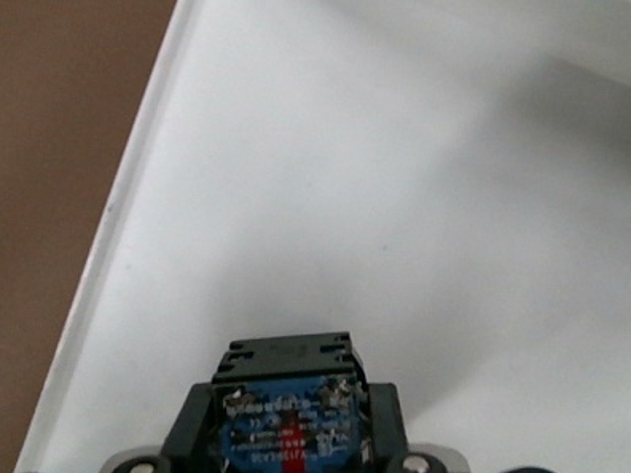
the spot at x=593, y=330 distance from viewpoint: 17.7 centimetres
the spot at x=244, y=96 depth from viewpoint: 16.6 centimetres
the spot at x=281, y=300 z distance from camera: 18.1 centimetres
3D distance between the spot at x=593, y=330 and the spot at x=145, y=429: 13.3 centimetres
far object the spot at x=364, y=316 vs the spot at x=18, y=244: The spot at x=18, y=244
the spot at x=418, y=279 depth estimate: 18.0 centimetres
depth of the spot at x=145, y=429: 18.5 centimetres
